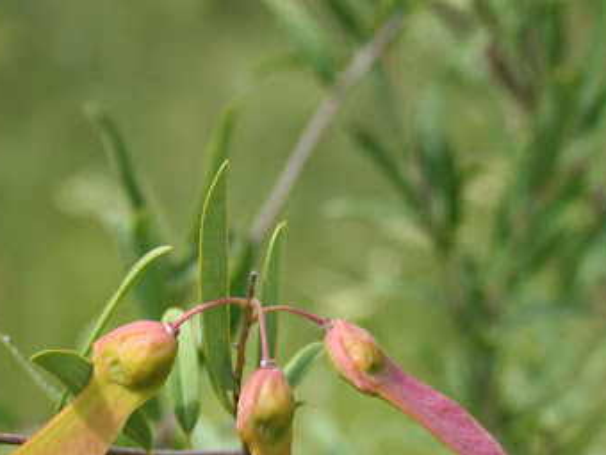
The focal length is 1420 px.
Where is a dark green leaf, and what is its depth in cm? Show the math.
Position in the image: (216, 286)
Opposite edges: (220, 168), (230, 411)
Apparent size = sqrt((230 - 220)^2 + (411 - 168)^2) = 243 px
Real size: about 4.0 cm
Depth = focal length * real size / apparent size = 1420 * 4.0 / 243 = 23.4 cm
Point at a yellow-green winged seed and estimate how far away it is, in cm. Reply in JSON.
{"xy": [81, 425], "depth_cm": 22.0}
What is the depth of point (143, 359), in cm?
21.9
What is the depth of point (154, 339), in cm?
21.9
